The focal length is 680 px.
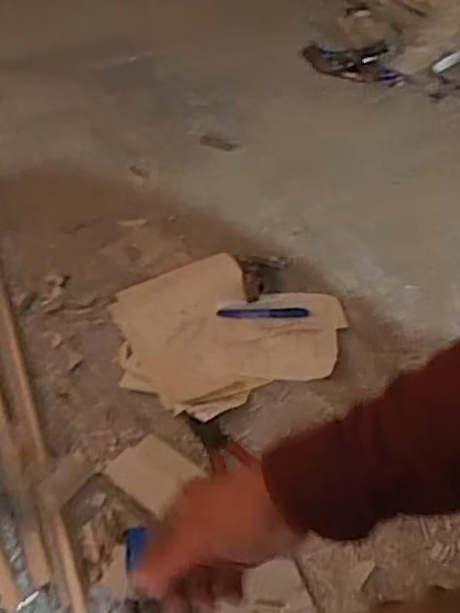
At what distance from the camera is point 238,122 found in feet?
4.683

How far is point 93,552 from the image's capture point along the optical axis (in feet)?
2.516

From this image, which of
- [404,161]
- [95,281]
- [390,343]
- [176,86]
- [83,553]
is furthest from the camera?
[176,86]

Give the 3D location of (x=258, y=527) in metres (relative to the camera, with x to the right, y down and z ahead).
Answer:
(0.019, 0.147, 0.453)

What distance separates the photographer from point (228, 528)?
452 millimetres

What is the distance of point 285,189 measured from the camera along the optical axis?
1.317m

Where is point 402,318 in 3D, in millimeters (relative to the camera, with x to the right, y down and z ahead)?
(257, 18, 1003)

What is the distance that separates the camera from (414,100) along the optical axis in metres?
1.443

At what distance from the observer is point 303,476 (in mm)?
430

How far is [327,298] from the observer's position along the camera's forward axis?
40.29 inches

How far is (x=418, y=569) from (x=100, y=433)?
42.4 centimetres

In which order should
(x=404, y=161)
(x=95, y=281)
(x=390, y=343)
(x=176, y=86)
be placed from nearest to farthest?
(x=390, y=343) < (x=95, y=281) < (x=404, y=161) < (x=176, y=86)

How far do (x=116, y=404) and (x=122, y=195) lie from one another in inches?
20.47

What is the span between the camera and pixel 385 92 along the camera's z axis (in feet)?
4.906

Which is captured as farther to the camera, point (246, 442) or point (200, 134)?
point (200, 134)

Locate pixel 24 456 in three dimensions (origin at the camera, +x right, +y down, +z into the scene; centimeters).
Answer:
(-25.7, 18.8, 86.5)

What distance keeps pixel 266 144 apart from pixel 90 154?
391 millimetres

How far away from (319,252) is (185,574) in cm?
74.4

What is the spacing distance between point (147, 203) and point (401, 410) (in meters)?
0.944

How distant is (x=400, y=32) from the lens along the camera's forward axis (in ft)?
5.397

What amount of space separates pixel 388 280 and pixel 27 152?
0.891m

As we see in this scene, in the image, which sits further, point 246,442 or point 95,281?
point 95,281

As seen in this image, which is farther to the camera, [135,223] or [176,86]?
[176,86]
